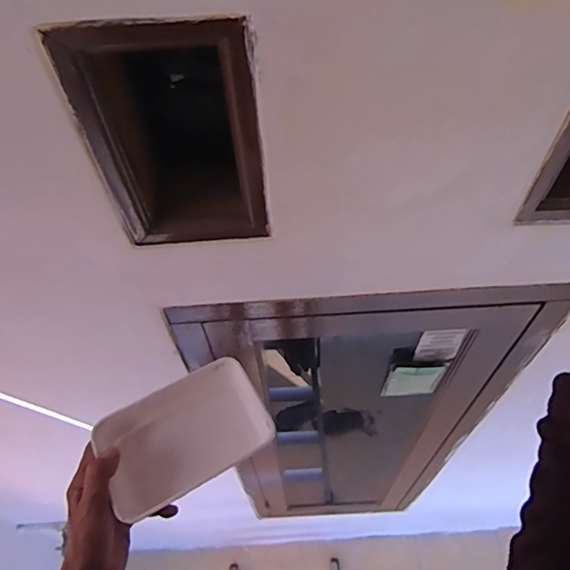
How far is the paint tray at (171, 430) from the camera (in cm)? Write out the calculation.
Edges: (109, 488), (261, 400)
Real span ~ 18.7 cm
Span in pixels = sqrt((261 - 109)**2 + (488 - 400)**2) = 176 px
Focal length ~ 490 px
Depth = focal length * real span / span in pixels = 490 * 18.7 / 176 = 52.1 cm
